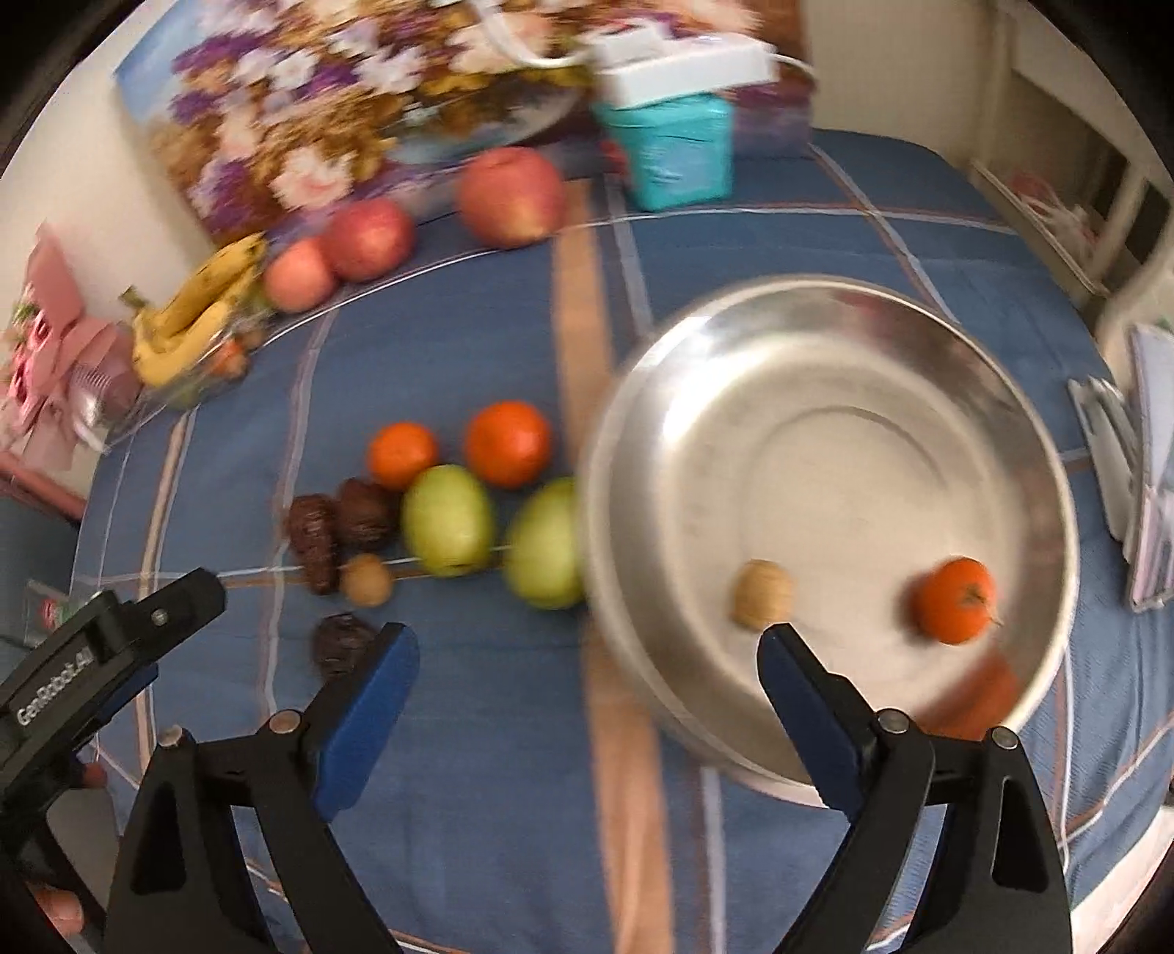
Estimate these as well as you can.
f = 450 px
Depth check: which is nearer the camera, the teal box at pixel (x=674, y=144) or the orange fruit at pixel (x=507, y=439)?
The orange fruit is closer.

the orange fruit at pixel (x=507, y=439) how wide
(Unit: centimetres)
Maybe 3.8 centimetres.

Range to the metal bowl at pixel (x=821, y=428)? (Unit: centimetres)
18.8 centimetres.

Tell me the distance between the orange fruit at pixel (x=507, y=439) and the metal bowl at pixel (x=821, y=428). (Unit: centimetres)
Somewhere around 14.3 centimetres.

